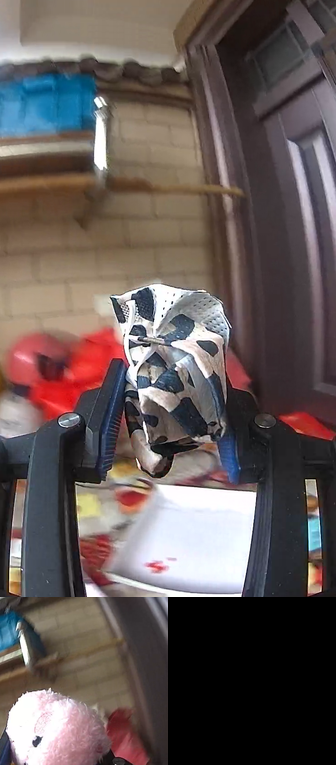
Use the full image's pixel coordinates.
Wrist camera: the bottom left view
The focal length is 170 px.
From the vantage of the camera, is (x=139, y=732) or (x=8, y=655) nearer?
(x=8, y=655)

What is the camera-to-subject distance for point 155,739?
922mm

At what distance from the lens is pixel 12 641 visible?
87.3cm

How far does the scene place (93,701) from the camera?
129.8 centimetres

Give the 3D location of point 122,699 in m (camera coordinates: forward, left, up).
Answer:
(1.290, -0.301, -0.136)

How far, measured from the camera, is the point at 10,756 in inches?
3.40

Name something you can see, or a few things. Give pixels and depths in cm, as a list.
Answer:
- fluffy pink plush toy (55,746): 7.4 cm

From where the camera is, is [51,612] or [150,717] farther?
[51,612]

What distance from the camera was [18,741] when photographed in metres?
0.085

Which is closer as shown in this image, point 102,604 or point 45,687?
point 102,604

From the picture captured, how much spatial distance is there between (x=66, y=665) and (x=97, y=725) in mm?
1278

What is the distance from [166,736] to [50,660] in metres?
0.793

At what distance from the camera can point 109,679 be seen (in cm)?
132.0

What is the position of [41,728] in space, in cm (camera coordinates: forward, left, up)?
(8.2, 2.1, -2.4)

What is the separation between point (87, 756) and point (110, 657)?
1305 mm

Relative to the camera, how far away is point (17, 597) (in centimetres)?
129.9

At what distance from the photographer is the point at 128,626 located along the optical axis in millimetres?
980
